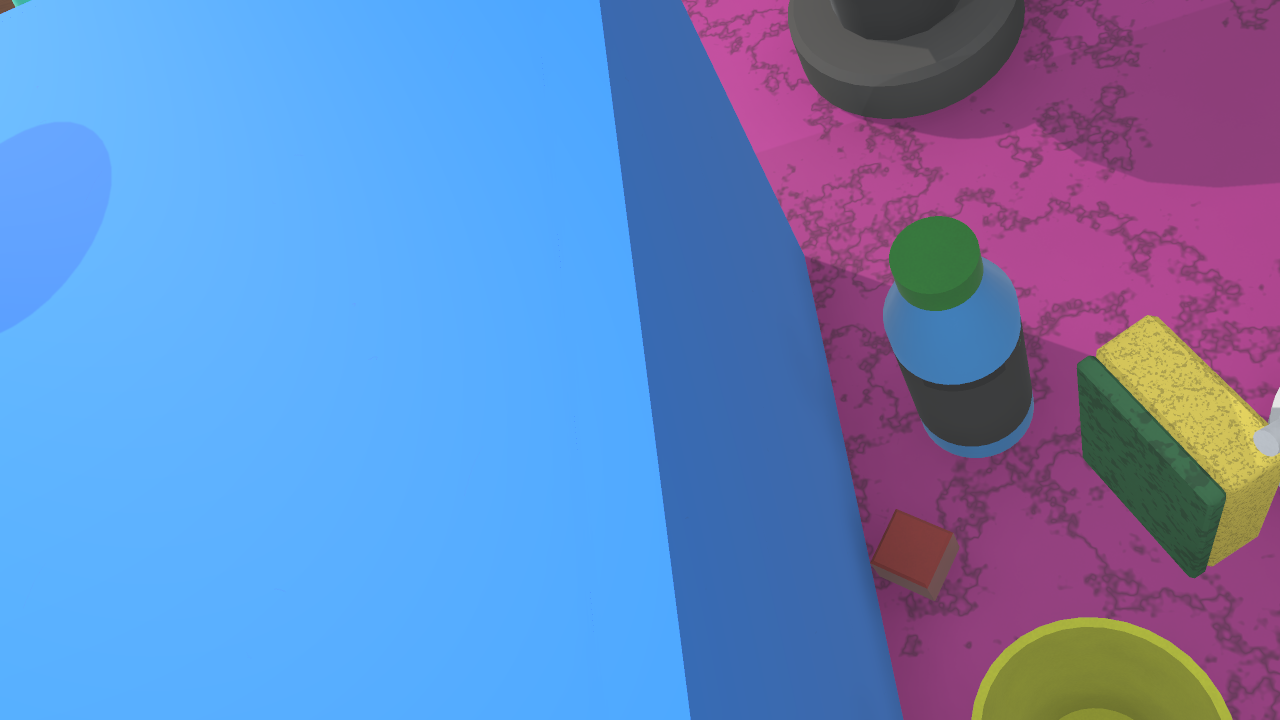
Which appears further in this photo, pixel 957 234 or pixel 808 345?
pixel 808 345

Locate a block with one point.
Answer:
(915, 554)

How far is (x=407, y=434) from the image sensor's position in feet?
0.794

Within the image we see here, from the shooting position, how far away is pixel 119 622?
25.0 cm

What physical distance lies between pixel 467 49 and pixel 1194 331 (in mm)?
344

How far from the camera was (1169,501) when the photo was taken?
0.338 meters

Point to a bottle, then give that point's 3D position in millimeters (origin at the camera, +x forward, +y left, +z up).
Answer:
(958,339), at (393, -112, 7)

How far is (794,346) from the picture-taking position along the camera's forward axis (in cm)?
43.9

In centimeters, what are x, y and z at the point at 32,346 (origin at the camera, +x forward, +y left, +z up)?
(29.9, 16.3, 0.4)

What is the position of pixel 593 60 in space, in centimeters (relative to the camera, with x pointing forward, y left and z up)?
(26.7, 1.1, 7.2)

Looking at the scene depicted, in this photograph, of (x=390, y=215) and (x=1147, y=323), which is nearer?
(x=390, y=215)

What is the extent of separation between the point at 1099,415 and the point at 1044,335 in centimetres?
15.6

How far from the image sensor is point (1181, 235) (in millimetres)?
493

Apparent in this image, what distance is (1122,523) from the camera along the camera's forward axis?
1.486ft

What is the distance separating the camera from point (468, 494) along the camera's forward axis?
23.0 cm

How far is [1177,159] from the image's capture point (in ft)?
1.666

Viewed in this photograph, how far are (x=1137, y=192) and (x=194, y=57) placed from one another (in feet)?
1.315

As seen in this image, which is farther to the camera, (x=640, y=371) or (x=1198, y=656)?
(x=1198, y=656)

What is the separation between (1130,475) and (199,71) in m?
0.312
